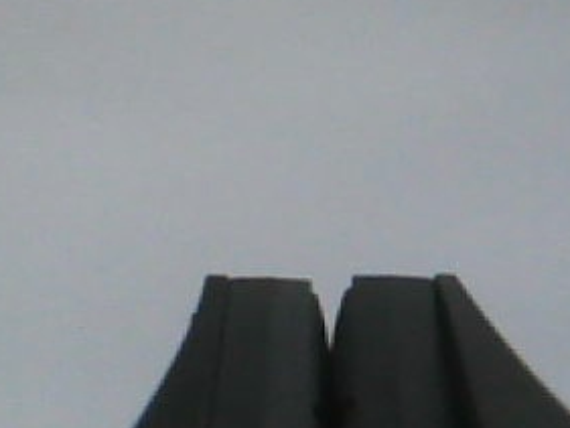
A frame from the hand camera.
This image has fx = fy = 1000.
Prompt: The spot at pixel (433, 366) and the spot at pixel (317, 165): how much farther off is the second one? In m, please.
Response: 1.50

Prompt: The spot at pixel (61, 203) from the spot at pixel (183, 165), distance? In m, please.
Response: 0.20

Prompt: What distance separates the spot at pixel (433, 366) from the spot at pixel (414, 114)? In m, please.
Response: 1.63

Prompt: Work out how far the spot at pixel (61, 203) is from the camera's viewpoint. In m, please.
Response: 1.55

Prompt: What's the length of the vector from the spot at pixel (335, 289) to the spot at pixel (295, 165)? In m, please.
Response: 0.31

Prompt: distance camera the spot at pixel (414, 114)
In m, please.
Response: 1.74

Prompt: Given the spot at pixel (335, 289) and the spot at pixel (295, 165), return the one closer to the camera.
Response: spot at pixel (335, 289)

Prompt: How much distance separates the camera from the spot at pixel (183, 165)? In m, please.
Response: 1.63

